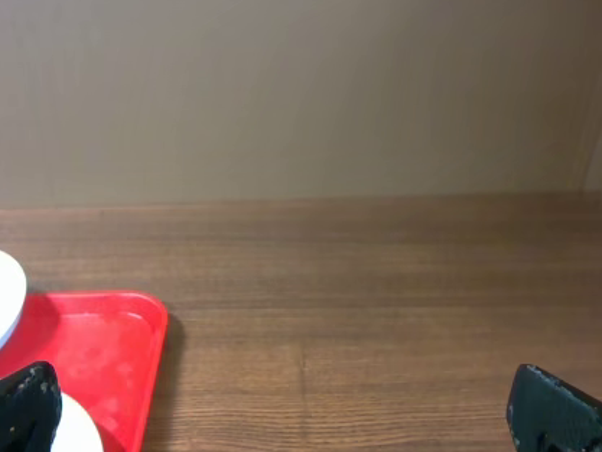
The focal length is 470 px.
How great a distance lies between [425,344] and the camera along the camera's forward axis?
38.3 cm

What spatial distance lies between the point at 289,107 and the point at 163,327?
32.5 cm

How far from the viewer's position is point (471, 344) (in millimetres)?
385

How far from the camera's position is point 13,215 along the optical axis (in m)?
0.573

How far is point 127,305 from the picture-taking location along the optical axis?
0.397 metres

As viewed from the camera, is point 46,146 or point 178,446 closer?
point 178,446

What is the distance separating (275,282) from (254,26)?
0.965 feet

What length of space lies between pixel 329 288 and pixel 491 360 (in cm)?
15.2

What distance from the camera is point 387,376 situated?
1.149 feet

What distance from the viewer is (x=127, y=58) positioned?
529 mm

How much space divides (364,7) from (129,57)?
0.278 metres

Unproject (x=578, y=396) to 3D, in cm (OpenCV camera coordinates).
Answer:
(4.5, 2.8, 7.8)

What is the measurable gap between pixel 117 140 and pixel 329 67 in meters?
0.277

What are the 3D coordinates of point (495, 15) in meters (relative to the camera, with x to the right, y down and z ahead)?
(0.231, -0.251, 0.555)

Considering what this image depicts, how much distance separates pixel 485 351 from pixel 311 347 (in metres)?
0.139

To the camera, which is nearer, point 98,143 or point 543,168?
point 98,143

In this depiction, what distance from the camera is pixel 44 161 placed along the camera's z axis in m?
0.574

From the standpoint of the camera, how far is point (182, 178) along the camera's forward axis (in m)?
0.608

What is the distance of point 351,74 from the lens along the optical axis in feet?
1.867

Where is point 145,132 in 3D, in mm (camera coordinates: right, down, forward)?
(-194, -117, 572)

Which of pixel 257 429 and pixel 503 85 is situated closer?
pixel 257 429

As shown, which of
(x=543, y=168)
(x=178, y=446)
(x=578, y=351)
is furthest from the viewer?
(x=543, y=168)

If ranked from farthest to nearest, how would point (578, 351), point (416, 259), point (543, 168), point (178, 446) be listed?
point (543, 168), point (416, 259), point (578, 351), point (178, 446)
